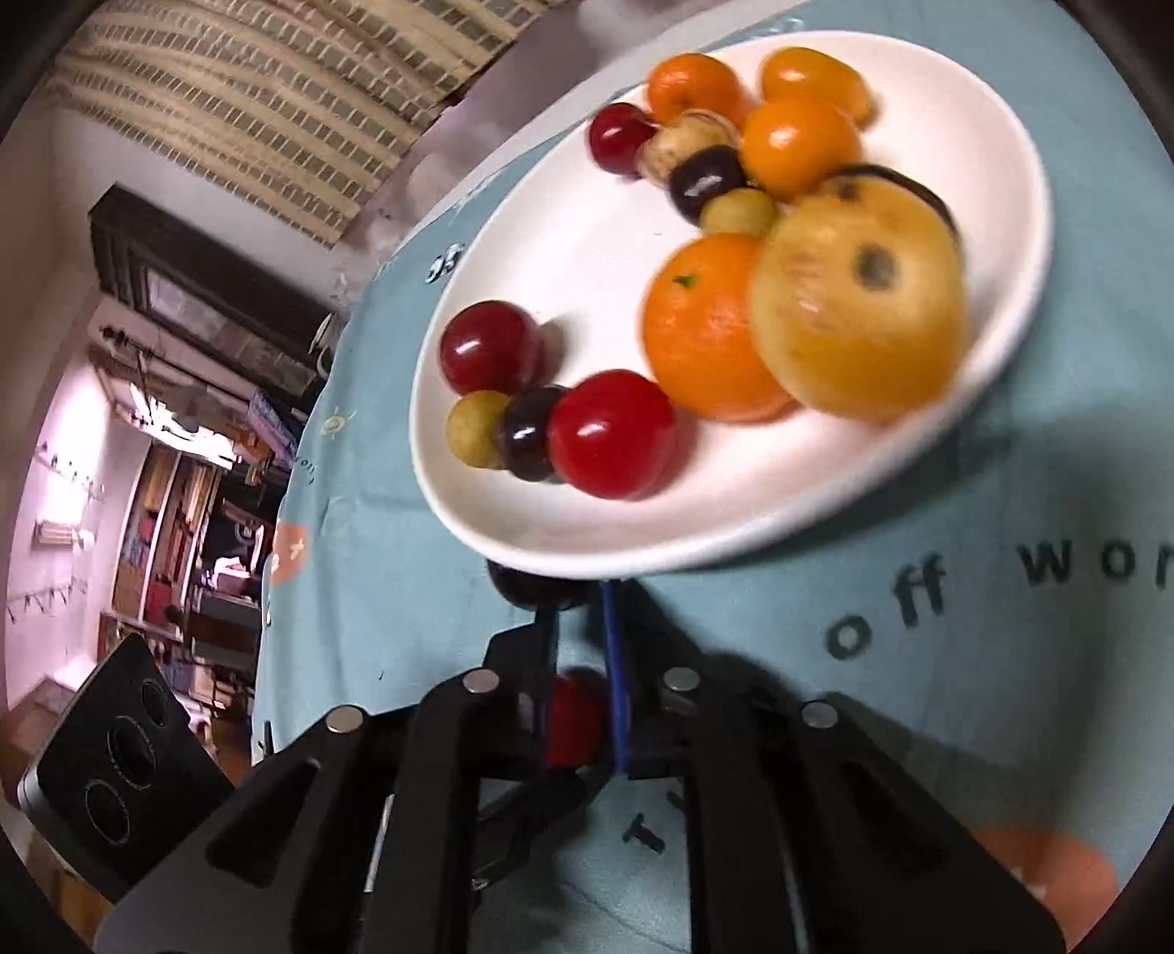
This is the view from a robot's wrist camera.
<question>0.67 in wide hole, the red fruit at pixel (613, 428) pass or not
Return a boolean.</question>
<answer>false</answer>
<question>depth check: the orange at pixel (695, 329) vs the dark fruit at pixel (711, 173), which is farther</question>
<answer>dark fruit</answer>
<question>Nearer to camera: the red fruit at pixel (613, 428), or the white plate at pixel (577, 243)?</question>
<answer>red fruit</answer>
